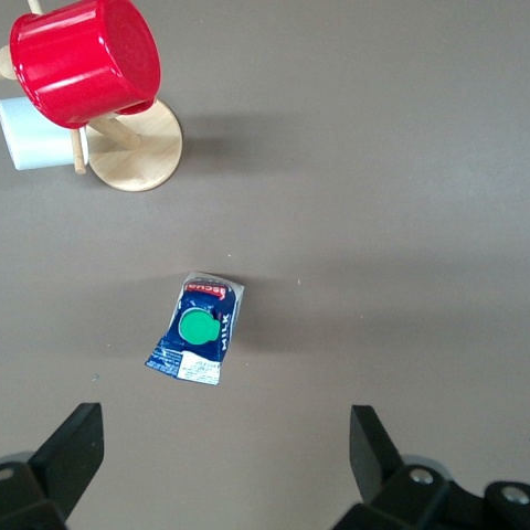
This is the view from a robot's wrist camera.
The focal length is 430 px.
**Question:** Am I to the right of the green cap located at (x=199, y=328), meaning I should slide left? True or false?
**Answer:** true

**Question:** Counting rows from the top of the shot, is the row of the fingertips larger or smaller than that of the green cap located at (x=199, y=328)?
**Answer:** larger

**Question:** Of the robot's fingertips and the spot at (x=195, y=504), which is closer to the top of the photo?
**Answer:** the robot's fingertips

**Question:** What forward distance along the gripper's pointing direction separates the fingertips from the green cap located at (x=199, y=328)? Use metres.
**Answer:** 0.222 m

